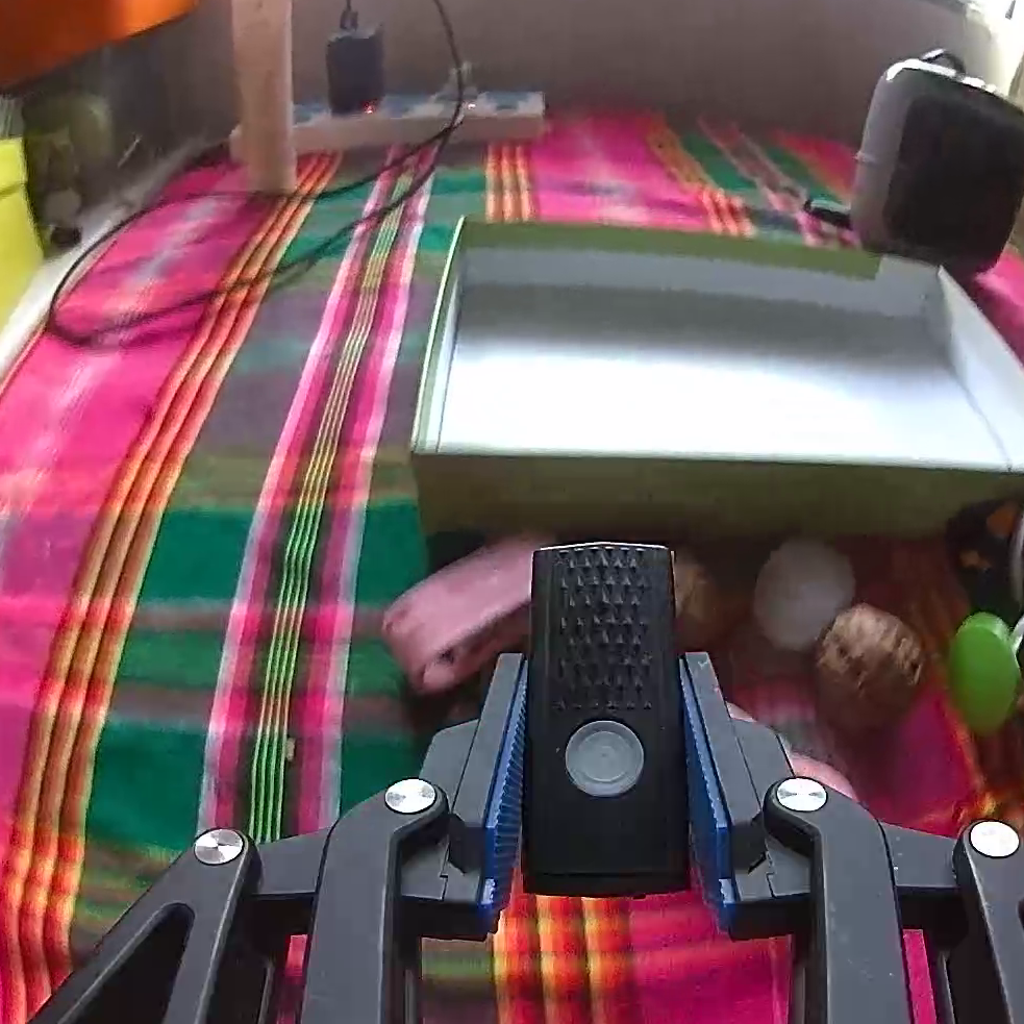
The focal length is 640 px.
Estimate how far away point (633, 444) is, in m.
0.219
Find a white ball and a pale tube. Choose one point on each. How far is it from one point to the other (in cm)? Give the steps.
White ball: pixel (806, 594), depth ≈ 16.9 cm
Pale tube: pixel (265, 83), depth ≈ 28.6 cm
Gap in the image plane ≈ 38.2 cm
Depth gap = 28.6 - 16.9 = 11.7 cm
Straight-line distance = √(gap in the image plane² + depth gap²) = √(38.2² + 11.7²) = 40.0 cm
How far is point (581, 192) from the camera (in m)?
0.363
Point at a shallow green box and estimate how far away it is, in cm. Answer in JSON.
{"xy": [707, 490], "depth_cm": 18.0}
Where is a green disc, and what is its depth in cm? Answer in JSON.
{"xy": [983, 672], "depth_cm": 15.2}
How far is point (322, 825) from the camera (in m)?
0.130
